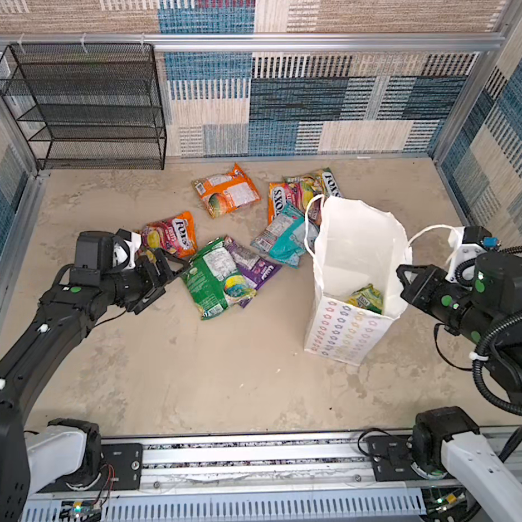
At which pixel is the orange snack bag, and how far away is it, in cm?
(224, 193), 111.7 cm
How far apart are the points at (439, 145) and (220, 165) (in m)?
0.647
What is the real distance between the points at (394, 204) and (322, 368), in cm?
50.6
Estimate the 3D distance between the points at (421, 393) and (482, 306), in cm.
40.3
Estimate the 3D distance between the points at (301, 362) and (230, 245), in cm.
30.2
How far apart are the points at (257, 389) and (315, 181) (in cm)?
54.4
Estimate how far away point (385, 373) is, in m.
0.856
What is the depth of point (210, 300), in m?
0.915
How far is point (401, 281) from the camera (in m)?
0.684
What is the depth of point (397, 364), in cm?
86.6
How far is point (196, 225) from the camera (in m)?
1.093
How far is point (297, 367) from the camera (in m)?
0.866
